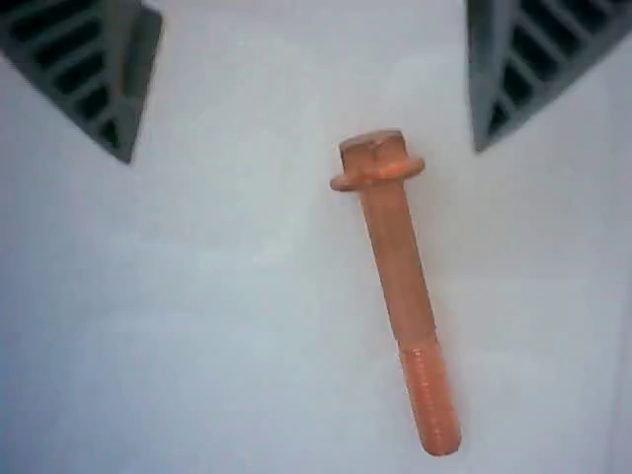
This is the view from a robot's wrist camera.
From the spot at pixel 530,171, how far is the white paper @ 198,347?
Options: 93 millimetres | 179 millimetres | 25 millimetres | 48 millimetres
179 millimetres
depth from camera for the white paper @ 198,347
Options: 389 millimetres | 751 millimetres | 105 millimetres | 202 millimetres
202 millimetres
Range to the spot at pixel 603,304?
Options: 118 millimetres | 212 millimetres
212 millimetres
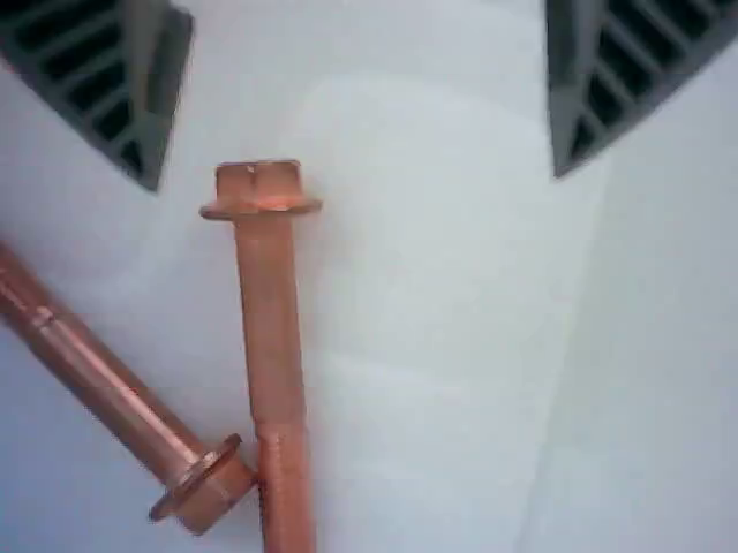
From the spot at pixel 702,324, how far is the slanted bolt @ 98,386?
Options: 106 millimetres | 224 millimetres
224 millimetres
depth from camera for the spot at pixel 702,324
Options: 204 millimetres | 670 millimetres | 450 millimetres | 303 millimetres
204 millimetres
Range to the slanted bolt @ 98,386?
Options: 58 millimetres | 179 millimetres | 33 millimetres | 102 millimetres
179 millimetres
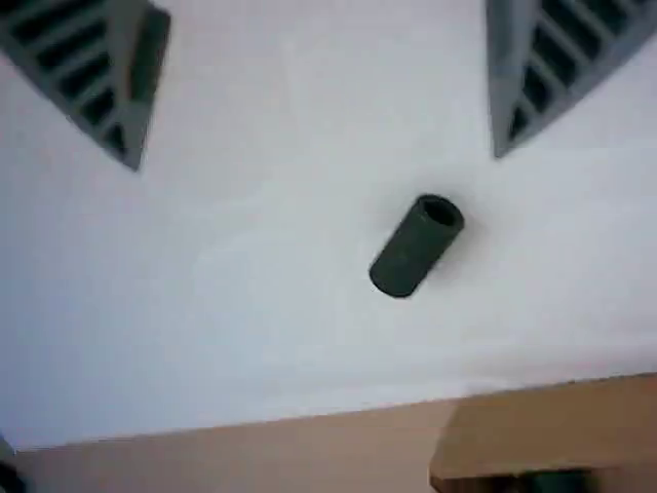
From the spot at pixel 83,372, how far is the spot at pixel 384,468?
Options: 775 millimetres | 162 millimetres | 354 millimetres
162 millimetres
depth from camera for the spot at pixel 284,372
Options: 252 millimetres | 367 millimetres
252 millimetres
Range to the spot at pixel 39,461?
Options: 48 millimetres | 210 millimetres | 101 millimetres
210 millimetres
